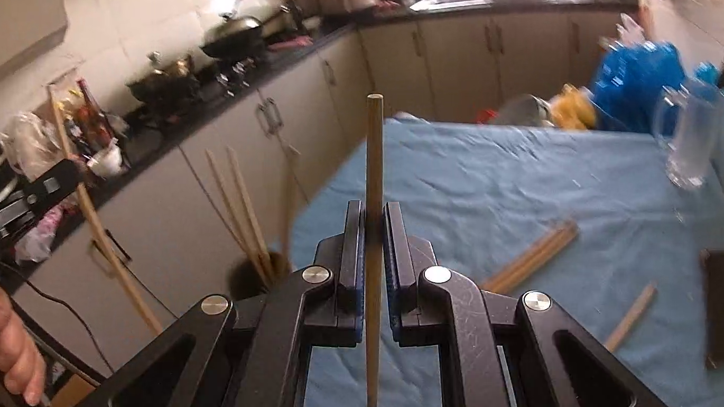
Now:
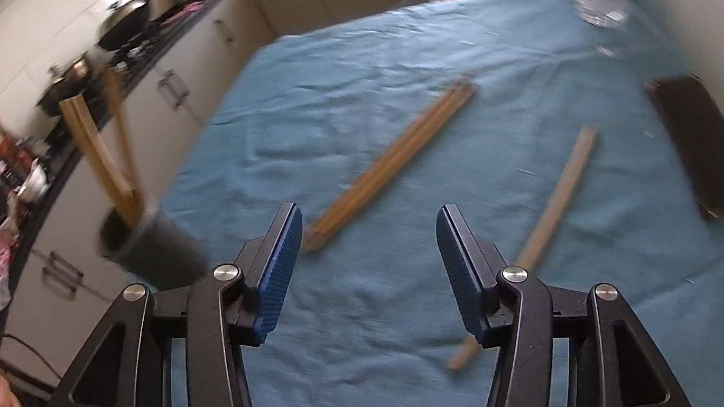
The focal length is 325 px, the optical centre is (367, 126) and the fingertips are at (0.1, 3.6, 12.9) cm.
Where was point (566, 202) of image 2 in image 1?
[620, 339]
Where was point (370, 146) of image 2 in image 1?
[488, 263]
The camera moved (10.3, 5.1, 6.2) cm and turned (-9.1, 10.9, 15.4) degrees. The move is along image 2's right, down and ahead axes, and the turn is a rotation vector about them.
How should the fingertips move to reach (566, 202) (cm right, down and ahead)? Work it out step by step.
Match in image 1: (620, 339)
Lens distortion: too large to triangulate
Depth ≈ 21.5 cm
Right of the camera ≈ 15.6 cm
Down from the camera ≈ 5.9 cm
Offset = (right, down, depth) − fingertips = (15.6, 5.9, 21.5) − (0.1, 3.6, 12.9) = (15.5, 2.3, 8.6) cm
If I closed now, would that point be between the fingertips? no
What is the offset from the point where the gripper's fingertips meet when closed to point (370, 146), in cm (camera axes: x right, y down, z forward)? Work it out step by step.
Match in image 1: (488, 263)
Lens distortion: too large to triangulate
Depth ≈ 33.4 cm
Right of the camera = (x − centre x) × depth / focal length = (370 − 367) × 33.4 / 325 = 0.3 cm
Down from the camera = (y − centre y) × depth / focal length = (146 − 126) × 33.4 / 325 = 2.1 cm
Offset = (right, down, depth) − fingertips = (0.3, 2.1, 33.4) − (0.1, 3.6, 12.9) = (0.2, -1.5, 20.5) cm
If I closed now, would that point be between the fingertips? no
